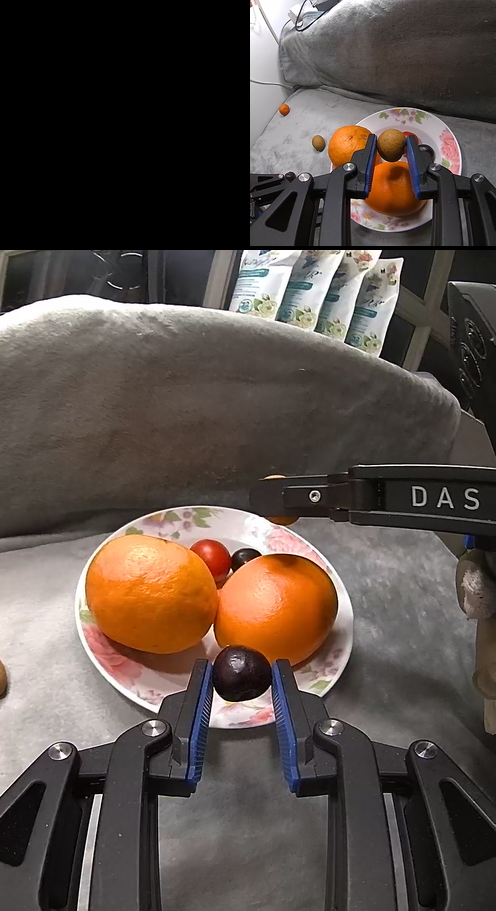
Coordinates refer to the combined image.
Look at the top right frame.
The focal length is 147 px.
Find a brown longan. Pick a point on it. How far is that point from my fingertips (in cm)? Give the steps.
Where the fingertips would meet: pixel (391, 142), depth: about 12.9 cm
Brown longan: pixel (391, 145), depth: about 11.0 cm
Forward = object depth - fingertip depth = 11.0 - 12.9 = -1.9 cm
Right of the fingertips: about 0.0 cm
Down from the fingertips: about -0.3 cm
Distance = sqrt(forward^2 + right^2 + down^2) = sqrt((-1.9)^2 + 0.0^2 + (-0.3)^2) = 1.9 cm
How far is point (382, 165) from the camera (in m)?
0.143
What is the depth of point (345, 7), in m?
0.186
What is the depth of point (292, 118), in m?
0.362
